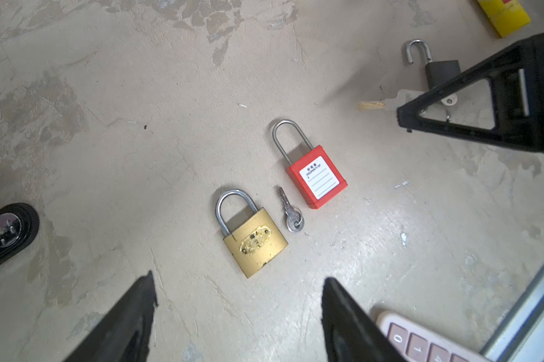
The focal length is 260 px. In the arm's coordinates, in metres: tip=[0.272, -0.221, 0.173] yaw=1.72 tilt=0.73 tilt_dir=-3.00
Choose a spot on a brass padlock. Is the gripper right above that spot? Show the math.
Brass padlock: at (253, 242)
Going straight down, the gripper lands at: (234, 250)
Gap right in the image ≈ 0.017 m
Gap up in the image ≈ 0.007 m
Image right, in the arm's axes = (cos(yaw), sin(yaw)) = (cos(1.72), sin(1.72)) = (-0.149, 0.989)
Image up, in the arm's axes = (-sin(yaw), cos(yaw)) = (-0.989, -0.149)
Move = gap right × image right + gap up × image up = 0.017 × (-0.149, 0.989) + 0.007 × (-0.989, -0.149) = (-0.009, 0.016) m
Target = tip + move = (0.272, -0.221) + (-0.009, 0.016) = (0.263, -0.205) m
Length of the move = √((-0.009)² + 0.016²) = 0.018 m
Lined up (within 0.02 m)? 0.018 < 0.02, so yes
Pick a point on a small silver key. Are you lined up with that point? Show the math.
Small silver key: at (290, 211)
Going straight down, the gripper lands at: (234, 250)
Gap right in the image ≈ 0.055 m
Gap up in the image ≈ 0.032 m
Image right, in the arm's axes = (cos(yaw), sin(yaw)) = (cos(1.72), sin(1.72)) = (-0.149, 0.989)
Image up, in the arm's axes = (-sin(yaw), cos(yaw)) = (-0.989, -0.149)
Move = gap right × image right + gap up × image up = 0.055 × (-0.149, 0.989) + 0.032 × (-0.989, -0.149) = (-0.040, 0.050) m
Target = tip + move = (0.272, -0.221) + (-0.040, 0.050) = (0.232, -0.171) m
Length of the move = √((-0.040)² + 0.050²) = 0.064 m
Lined up (within 0.02 m)? 0.064 ≥ 0.02, so no
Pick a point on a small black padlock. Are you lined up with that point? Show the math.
Small black padlock: at (443, 69)
Going straight down, the gripper lands at: (234, 250)
Gap right in the image ≈ 0.230 m
Gap up in the image ≈ 0.173 m
Image right, in the arm's axes = (cos(yaw), sin(yaw)) = (cos(1.72), sin(1.72)) = (-0.149, 0.989)
Image up, in the arm's axes = (-sin(yaw), cos(yaw)) = (-0.989, -0.149)
Move = gap right × image right + gap up × image up = 0.230 × (-0.149, 0.989) + 0.173 × (-0.989, -0.149) = (-0.205, 0.202) m
Target = tip + move = (0.272, -0.221) + (-0.205, 0.202) = (0.067, -0.019) m
Length of the move = √((-0.205)² + 0.202²) = 0.288 m
Lined up (within 0.02 m)? 0.288 ≥ 0.02, so no
